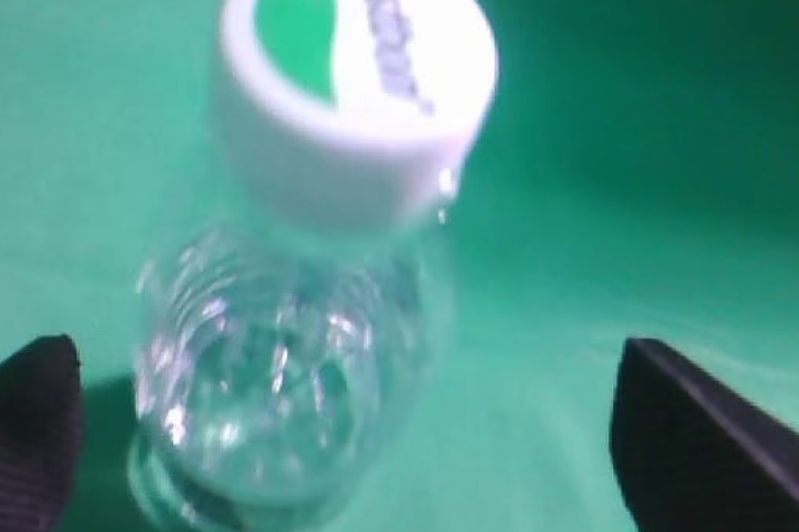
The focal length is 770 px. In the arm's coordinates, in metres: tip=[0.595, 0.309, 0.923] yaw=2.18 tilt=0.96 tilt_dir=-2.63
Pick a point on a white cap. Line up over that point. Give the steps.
White cap: at (355, 89)
Where the gripper would land: (330, 447)
Offset right in the image ≈ -0.008 m, after correcting for the viewing angle (in raw pixels, the point is right of the landing spot)
Offset up in the image ≈ 0.010 m
Image right, in the arm's axes = (cos(yaw), sin(yaw)) = (cos(2.18), sin(2.18)) = (-0.572, 0.820)
Image up, in the arm's axes = (-sin(yaw), cos(yaw)) = (-0.820, -0.572)
Move = offset right × image right + offset up × image up = -0.008 × (-0.572, 0.820) + 0.010 × (-0.820, -0.572) = (-0.004, -0.012) m
New position = tip + move = (0.595, 0.309) + (-0.004, -0.012) = (0.591, 0.297) m
Length of the move = √((-0.004)² + (-0.012)²) = 0.013 m
Already lined up (within 0.02 m)? 0.013 < 0.02, so yes
